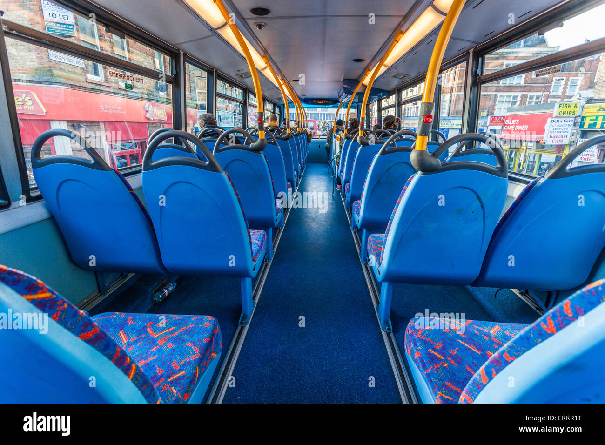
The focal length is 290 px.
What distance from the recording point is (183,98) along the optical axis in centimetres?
445

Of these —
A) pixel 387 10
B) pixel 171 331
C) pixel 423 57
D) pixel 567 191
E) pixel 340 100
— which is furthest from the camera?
pixel 340 100

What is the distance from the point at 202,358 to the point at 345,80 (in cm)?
901

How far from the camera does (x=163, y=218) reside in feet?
5.85

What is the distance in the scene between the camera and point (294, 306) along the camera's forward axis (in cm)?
250

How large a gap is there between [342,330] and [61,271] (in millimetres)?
2104

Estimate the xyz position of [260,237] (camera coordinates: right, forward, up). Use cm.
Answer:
(-35, 244, -12)

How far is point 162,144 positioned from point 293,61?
14.9ft

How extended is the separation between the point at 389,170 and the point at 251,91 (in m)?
7.16

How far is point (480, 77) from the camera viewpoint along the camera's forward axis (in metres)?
4.21

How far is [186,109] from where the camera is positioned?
461 centimetres

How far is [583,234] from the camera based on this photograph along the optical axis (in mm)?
1595

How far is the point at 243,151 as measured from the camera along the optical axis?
2.62 m

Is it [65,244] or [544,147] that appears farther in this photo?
[544,147]

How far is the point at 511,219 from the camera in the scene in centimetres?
166

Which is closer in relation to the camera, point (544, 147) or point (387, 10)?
point (544, 147)

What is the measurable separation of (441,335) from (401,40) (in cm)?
463

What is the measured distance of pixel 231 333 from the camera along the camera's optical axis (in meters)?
2.15

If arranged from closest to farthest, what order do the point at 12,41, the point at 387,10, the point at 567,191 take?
the point at 567,191
the point at 12,41
the point at 387,10

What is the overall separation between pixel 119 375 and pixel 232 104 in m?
7.43

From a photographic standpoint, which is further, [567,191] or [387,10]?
[387,10]

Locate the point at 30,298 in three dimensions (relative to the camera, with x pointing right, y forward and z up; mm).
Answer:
(-355, 383, -99)

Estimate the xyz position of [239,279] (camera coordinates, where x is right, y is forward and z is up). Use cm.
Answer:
(-62, 288, -55)
